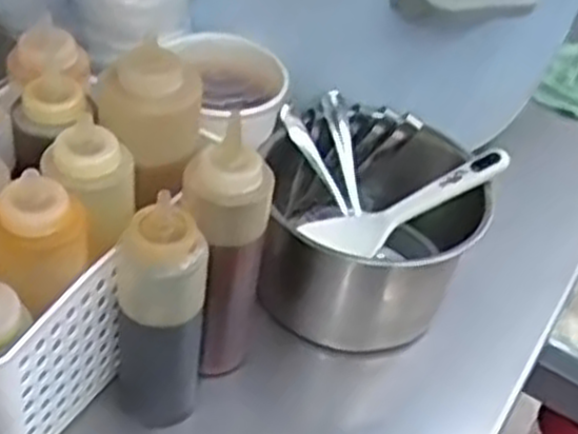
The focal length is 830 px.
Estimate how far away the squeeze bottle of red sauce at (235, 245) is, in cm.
57.5
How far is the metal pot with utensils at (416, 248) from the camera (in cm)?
67.0
